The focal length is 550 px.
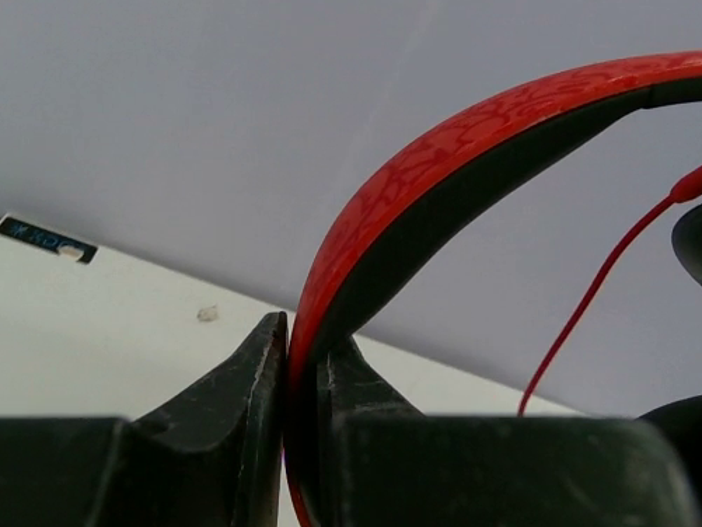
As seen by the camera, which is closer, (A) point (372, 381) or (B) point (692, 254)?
(A) point (372, 381)

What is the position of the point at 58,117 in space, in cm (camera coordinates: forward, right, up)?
(56.3, -30.8, 15.4)

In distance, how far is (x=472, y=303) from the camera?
71.7 cm

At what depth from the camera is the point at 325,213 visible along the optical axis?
2.090ft

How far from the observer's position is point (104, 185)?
62.0cm

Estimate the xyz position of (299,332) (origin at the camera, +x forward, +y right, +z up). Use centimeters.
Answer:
(11.1, -1.0, -1.4)

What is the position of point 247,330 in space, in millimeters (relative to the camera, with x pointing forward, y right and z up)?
(680, -129, -83)

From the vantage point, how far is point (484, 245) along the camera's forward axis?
65.4 centimetres

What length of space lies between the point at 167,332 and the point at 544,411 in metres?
0.545

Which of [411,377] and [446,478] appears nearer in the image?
[446,478]

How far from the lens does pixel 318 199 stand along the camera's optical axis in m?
0.625

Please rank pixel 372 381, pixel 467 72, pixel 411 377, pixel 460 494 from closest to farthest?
pixel 460 494
pixel 372 381
pixel 467 72
pixel 411 377

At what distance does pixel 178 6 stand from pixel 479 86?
0.288m

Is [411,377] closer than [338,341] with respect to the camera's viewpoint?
No

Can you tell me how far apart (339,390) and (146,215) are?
613mm

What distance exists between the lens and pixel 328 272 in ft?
0.353

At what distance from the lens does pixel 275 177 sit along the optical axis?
1.987ft

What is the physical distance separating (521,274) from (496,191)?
1.974ft

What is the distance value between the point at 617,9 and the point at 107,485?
1.838 feet

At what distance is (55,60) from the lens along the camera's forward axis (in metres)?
0.523

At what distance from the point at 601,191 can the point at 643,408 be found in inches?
16.47

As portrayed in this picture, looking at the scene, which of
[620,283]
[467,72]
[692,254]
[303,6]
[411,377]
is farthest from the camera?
[411,377]

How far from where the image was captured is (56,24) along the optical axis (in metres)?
0.499
